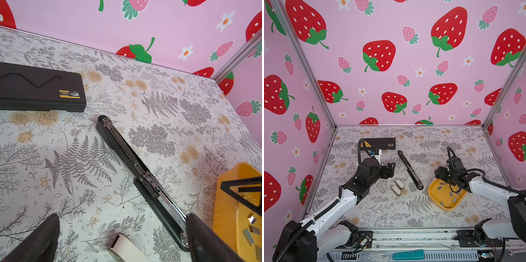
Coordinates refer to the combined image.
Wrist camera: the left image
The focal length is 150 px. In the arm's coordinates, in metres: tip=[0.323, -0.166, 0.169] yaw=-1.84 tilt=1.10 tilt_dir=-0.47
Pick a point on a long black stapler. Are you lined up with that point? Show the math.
Long black stapler: pixel (138, 172)
Spot straight below the gripper: (83, 235)
Gap right in the picture ≈ 0.084 m
Gap up in the picture ≈ 0.094 m
Picture right, in the arm's axes = (cos(yaw), sin(yaw)) = (cos(-1.84), sin(-1.84)) = (-0.266, -0.964)
Picture up, in the arm's axes = (-sin(yaw), cos(yaw)) = (0.964, -0.266)
Move = gap right × picture right + gap up × picture up = 0.084 × (-0.266, -0.964) + 0.094 × (0.964, -0.266) = (0.068, -0.106) m
New position = tip + move = (0.323, -0.166) + (0.068, -0.106) = (0.391, -0.272) m
Length of the move = √(0.068² + (-0.106)²) = 0.126 m
Lined up (within 0.02 m)? 0.126 ≥ 0.02, so no
